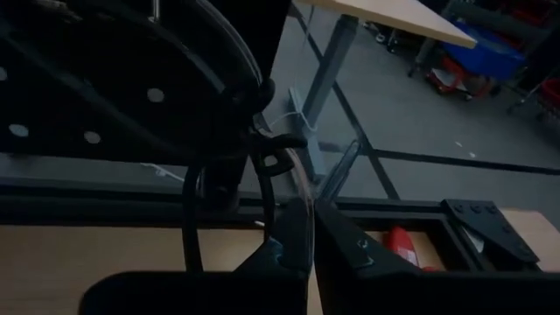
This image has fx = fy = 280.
The offset in depth of pixel column 416, row 49 relative to pixel column 405, row 25 is 218.0 centimetres.
The image puts pixel column 25, row 193 at a depth of 16.3 centimetres.
Pixel column 213, row 241 sits 19.2 centimetres from the camera.
